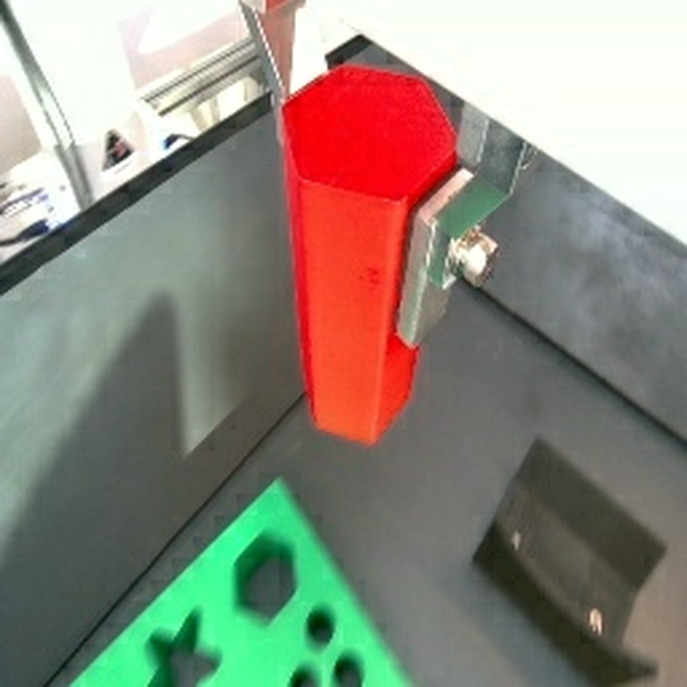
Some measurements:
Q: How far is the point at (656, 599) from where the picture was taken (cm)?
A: 36.6 cm.
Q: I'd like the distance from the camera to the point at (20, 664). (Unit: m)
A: 0.324 m.
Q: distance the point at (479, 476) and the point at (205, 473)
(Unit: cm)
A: 27.0 cm.
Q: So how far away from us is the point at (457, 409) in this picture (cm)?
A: 45.8 cm.
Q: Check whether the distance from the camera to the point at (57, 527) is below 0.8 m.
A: Yes.
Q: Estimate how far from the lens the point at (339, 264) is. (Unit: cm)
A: 12.8 cm.
